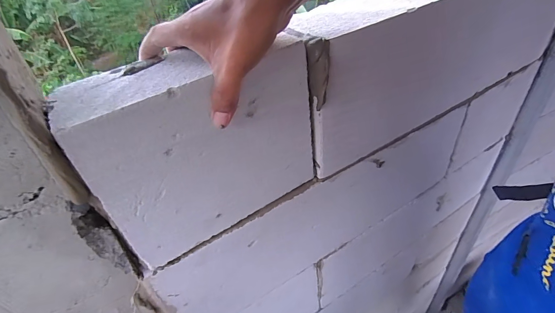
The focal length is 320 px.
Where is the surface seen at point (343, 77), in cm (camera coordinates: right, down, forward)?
(7.7, -9.3, 36.8)

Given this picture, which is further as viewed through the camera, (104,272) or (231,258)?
(231,258)

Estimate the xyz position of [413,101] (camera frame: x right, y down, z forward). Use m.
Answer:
(0.212, -0.085, 0.492)

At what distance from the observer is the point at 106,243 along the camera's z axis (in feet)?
1.090

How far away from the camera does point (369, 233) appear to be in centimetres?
62.9

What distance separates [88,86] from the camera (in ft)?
0.986

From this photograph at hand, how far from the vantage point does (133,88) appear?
28.6 centimetres

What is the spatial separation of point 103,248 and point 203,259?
11.8 centimetres

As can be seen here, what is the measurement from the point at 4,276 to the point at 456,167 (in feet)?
2.578

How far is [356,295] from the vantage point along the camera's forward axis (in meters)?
0.787

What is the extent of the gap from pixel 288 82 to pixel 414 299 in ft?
3.729

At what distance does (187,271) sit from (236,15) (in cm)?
30.3

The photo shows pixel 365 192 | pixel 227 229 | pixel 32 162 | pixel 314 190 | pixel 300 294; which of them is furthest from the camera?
pixel 300 294

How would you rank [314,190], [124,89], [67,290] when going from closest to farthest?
[124,89], [67,290], [314,190]

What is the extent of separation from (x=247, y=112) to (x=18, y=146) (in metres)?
0.193

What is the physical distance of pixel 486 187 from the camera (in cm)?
92.2

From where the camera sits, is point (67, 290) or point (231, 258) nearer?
point (67, 290)

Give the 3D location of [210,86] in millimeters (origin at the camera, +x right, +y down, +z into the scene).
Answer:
(-62, -65, 294)

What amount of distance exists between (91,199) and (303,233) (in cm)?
31.6

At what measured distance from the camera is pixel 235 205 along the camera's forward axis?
391mm

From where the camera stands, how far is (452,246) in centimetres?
107.4

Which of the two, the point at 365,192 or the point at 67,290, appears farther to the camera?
the point at 365,192

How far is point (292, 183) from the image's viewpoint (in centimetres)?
43.5
